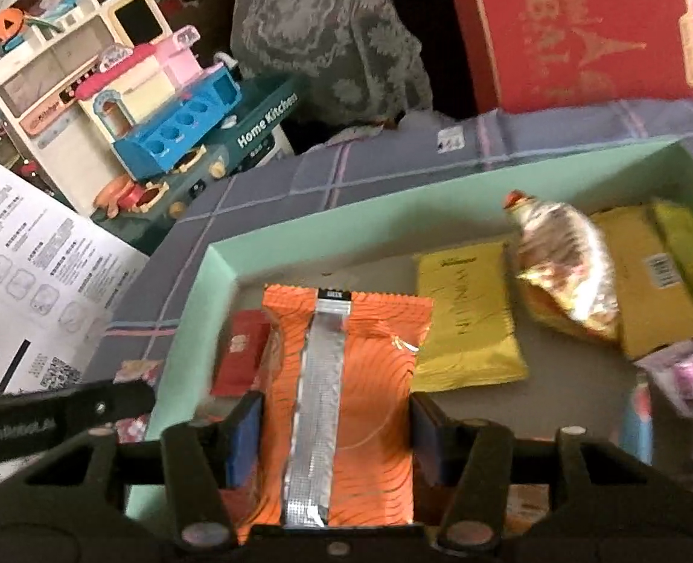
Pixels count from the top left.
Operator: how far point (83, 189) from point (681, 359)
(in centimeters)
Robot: 95.9 cm
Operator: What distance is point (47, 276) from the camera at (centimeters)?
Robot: 50.5 cm
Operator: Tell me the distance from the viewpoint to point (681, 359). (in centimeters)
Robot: 16.8 cm
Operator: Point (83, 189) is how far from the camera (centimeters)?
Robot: 78.9 cm
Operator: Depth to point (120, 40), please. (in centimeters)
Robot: 73.6 cm
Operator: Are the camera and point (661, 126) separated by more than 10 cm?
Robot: yep
